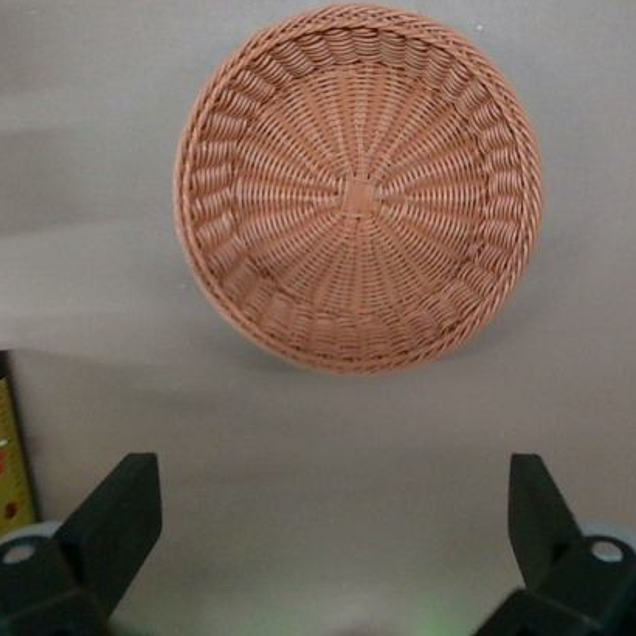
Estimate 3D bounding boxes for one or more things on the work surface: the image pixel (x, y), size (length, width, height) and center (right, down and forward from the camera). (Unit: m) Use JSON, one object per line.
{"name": "round wicker basket", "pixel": [359, 190], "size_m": [0.283, 0.282, 0.057], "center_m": [0.034, -0.101, 0.497]}

